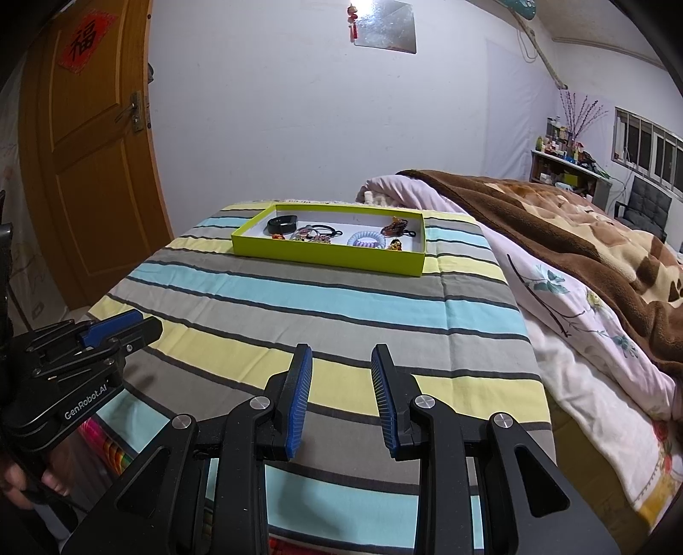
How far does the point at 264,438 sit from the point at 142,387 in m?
0.205

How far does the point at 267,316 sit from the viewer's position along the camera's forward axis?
0.883ft

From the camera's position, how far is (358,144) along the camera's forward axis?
1318mm

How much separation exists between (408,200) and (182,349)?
65.6 centimetres

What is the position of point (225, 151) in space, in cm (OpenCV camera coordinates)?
(-59.3, -70.5, 114.0)

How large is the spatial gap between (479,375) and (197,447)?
0.701ft

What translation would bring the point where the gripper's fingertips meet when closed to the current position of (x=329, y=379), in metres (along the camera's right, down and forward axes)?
(-0.009, 0.039, 0.076)

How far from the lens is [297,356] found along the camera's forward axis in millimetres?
109

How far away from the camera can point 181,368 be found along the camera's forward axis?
0.207 m

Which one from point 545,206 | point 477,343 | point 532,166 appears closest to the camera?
point 477,343

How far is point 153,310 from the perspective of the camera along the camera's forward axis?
0.906 feet

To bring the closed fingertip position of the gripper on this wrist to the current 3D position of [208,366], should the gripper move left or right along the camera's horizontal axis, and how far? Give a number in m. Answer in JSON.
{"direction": "left", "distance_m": 0.122}

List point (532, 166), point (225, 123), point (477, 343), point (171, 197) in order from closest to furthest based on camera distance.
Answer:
point (477, 343) < point (225, 123) < point (171, 197) < point (532, 166)

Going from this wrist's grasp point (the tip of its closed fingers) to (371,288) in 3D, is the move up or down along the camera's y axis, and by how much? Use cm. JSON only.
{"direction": "up", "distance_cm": 3.4}

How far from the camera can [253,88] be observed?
0.989 metres

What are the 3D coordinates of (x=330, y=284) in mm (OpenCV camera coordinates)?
(-11, -3, 314)

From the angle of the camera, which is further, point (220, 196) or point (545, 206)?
point (220, 196)

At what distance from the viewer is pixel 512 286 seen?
0.427 meters

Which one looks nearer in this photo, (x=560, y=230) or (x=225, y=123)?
(x=560, y=230)

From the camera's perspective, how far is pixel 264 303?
0.287 meters

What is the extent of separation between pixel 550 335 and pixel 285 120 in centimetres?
139.7

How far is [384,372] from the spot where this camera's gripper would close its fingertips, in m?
0.036

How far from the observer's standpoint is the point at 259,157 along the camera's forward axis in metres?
1.217

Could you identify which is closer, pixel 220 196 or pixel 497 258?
pixel 497 258

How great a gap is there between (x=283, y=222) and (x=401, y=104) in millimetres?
1290

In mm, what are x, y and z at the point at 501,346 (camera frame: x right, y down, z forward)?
(159, 58, 218)

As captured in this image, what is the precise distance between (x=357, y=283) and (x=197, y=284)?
0.214 m
